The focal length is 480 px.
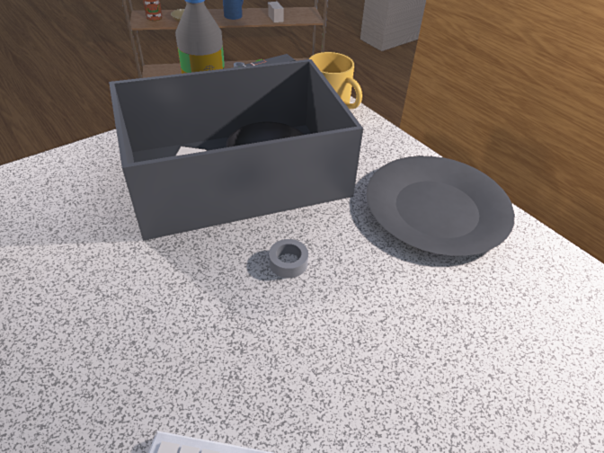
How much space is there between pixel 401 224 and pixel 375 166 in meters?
0.140

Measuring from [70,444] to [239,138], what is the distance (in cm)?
47.0

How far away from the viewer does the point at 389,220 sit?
0.661 m

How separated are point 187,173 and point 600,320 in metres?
0.532

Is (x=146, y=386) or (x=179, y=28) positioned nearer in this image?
(x=146, y=386)

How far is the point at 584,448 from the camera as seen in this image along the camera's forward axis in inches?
18.16

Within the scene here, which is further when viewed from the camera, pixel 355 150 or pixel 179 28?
pixel 179 28

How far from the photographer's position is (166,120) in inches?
29.36

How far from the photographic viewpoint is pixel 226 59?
2.392 meters

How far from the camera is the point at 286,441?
460mm

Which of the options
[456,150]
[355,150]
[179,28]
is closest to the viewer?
[355,150]

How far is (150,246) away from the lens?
2.067 ft

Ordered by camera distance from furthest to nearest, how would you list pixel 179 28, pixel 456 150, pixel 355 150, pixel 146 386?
pixel 456 150 → pixel 179 28 → pixel 355 150 → pixel 146 386

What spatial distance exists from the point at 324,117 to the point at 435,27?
21.83 inches

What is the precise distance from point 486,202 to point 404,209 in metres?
0.125

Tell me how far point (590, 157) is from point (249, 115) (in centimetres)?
68.6

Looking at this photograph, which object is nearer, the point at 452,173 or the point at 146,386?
the point at 146,386

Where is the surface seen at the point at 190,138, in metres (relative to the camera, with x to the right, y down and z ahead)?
(-0.179, -0.140, 0.781)

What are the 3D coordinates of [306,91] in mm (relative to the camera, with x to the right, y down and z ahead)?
(9, -222, 790)

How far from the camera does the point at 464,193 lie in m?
0.722

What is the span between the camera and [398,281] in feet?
1.976

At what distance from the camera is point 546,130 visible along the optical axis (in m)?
0.998

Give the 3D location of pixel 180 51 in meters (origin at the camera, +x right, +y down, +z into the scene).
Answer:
(-0.188, -0.271, 0.756)
